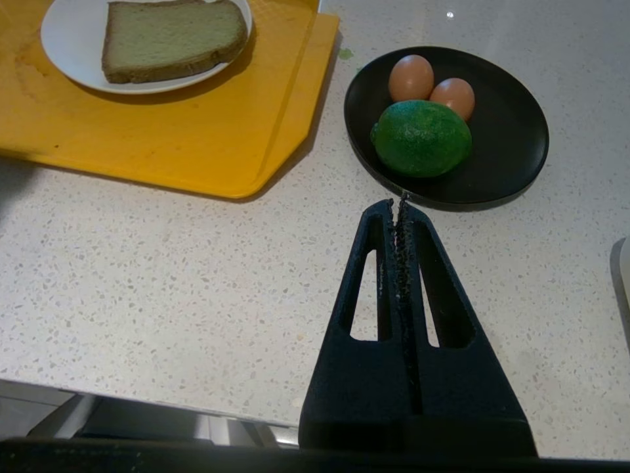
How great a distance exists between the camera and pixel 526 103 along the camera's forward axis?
413 mm

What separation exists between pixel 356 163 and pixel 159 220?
0.179 meters

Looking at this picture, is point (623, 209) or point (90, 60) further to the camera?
point (90, 60)

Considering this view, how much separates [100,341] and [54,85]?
0.265 metres

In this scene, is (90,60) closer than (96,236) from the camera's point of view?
No

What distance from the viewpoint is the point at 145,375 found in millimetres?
307

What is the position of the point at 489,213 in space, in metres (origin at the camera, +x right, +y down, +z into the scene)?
(0.159, -0.021, 0.373)

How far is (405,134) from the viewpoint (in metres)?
0.336

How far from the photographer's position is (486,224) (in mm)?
367

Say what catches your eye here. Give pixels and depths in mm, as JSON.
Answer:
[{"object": "lime", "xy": [421, 137], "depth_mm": 331}]

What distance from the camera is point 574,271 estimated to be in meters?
0.348

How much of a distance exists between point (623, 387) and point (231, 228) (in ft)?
1.099

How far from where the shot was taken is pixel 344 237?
359 mm

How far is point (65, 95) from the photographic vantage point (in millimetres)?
422

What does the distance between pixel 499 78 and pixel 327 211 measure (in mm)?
243

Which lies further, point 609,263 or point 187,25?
point 187,25

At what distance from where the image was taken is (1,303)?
33.0cm

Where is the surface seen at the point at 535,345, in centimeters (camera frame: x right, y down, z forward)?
(17.4, 8.6, 31.9)
